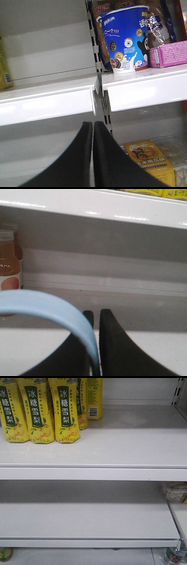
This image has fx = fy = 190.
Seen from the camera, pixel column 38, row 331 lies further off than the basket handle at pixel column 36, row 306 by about 344mm.
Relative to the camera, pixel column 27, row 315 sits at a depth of 443mm.
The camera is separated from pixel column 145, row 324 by 504mm.
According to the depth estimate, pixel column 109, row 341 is 81mm from the camera.
